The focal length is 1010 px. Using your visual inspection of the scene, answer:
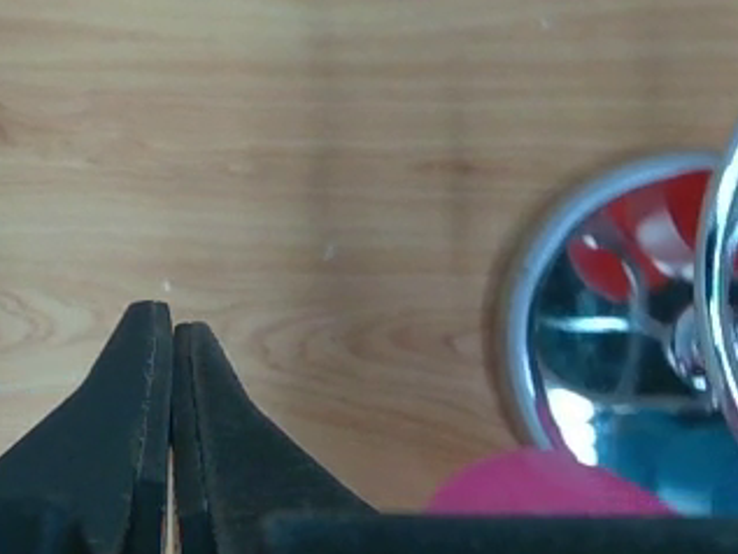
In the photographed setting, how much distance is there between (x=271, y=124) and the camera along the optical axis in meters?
0.396

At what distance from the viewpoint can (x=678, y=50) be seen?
418mm

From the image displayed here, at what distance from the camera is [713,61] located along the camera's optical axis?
419 millimetres

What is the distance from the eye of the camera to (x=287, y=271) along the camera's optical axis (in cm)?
39.3

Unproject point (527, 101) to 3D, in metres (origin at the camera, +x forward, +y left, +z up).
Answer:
(0.409, -0.060, 0.069)

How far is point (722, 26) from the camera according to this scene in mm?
420

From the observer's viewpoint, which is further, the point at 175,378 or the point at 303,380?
the point at 303,380

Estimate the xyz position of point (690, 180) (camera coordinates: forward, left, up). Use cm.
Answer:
(40.1, -11.6, 3.7)

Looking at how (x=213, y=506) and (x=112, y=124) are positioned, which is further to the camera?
(x=112, y=124)

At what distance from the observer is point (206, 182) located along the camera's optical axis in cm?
39.1

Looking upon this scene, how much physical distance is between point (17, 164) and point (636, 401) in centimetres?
25.2

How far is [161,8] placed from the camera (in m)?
0.392

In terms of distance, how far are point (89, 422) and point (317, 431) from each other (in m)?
0.297

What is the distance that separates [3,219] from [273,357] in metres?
0.119

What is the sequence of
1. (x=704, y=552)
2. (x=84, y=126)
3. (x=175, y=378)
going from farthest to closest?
(x=84, y=126) > (x=175, y=378) > (x=704, y=552)

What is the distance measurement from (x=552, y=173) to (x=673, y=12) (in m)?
0.081

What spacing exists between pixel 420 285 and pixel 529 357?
0.048 metres

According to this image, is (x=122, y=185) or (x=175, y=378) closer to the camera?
(x=175, y=378)

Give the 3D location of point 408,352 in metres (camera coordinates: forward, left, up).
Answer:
(0.398, -0.013, -0.028)

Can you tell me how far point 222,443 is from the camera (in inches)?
3.73

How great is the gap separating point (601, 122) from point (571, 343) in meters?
0.088

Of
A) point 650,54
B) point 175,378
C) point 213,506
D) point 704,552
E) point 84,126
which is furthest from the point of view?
point 650,54

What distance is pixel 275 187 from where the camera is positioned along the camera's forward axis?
0.394 m
